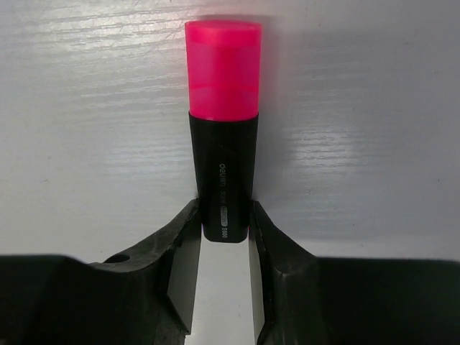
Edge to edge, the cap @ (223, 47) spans 2.5 cm.
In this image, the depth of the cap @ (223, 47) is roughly 9.0 cm.
